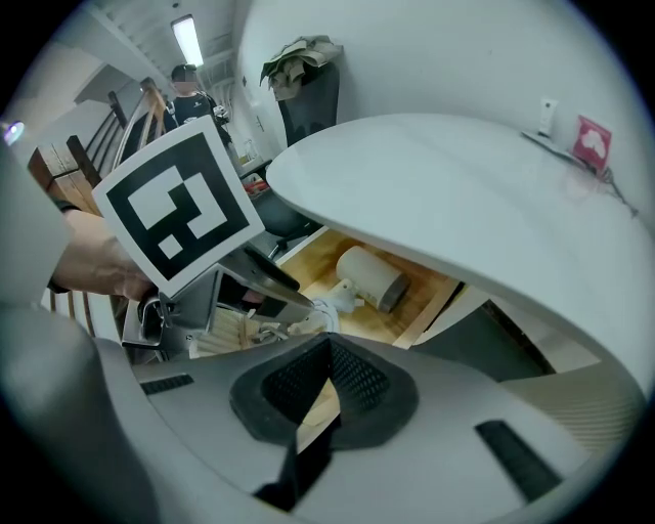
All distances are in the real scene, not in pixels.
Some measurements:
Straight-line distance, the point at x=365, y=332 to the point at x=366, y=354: 15.9 cm.
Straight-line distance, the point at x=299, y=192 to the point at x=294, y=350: 9.9 cm.
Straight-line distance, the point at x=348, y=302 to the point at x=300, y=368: 15.5 cm.
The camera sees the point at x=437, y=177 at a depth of 7.6 cm.
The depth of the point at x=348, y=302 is 22.3 cm.
